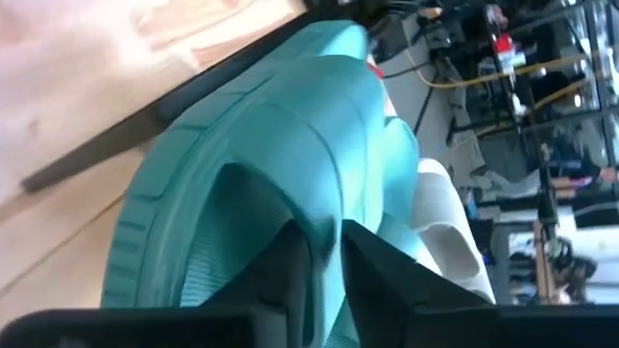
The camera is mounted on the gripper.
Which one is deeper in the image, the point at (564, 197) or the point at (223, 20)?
the point at (564, 197)
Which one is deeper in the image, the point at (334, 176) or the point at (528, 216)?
the point at (528, 216)
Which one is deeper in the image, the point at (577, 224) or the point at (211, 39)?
the point at (577, 224)
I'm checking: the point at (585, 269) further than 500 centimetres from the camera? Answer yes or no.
no
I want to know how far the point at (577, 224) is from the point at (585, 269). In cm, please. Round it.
46 centimetres
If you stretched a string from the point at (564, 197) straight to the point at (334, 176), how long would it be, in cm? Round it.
468 centimetres
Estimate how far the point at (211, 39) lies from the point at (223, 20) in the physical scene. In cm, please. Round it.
4 centimetres
